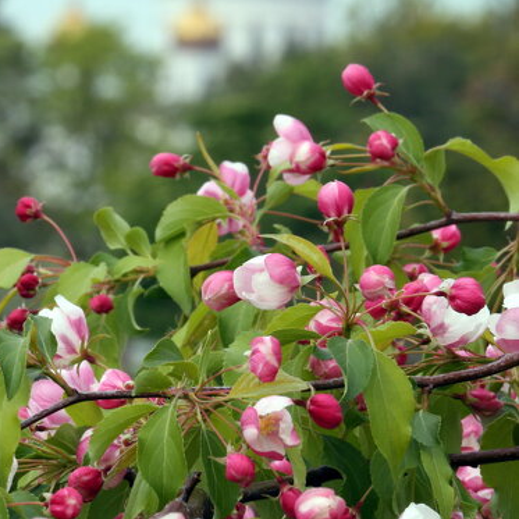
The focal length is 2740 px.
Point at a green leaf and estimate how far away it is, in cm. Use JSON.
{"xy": [390, 408], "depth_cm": 118.0}
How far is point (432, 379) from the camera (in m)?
1.234
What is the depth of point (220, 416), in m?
1.221
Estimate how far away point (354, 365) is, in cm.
117.4
